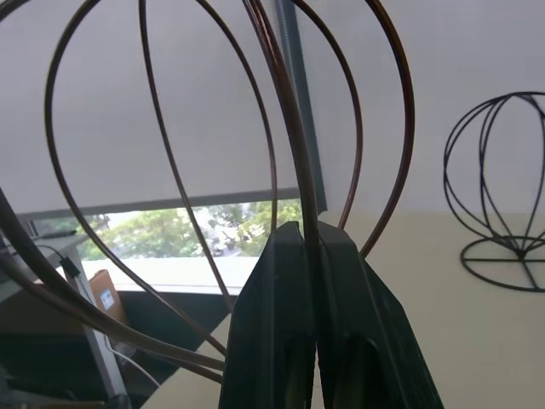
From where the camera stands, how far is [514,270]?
0.387 metres

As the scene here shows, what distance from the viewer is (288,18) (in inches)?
25.40

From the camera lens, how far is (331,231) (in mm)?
83

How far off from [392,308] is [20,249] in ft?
0.321

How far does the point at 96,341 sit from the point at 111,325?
3.671 ft

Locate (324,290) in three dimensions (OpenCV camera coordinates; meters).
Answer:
(0.011, 0.017, 0.068)

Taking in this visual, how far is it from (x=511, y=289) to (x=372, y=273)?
14.87 inches

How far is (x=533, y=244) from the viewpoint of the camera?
42.6 centimetres

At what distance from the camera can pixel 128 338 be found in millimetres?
103

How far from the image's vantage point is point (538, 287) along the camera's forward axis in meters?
0.351

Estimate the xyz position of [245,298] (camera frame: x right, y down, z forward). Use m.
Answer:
(-0.005, 0.019, 0.068)

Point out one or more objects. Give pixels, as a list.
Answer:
- window [170,231]

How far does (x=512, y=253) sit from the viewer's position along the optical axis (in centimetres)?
41.9

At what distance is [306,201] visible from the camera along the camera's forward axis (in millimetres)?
82
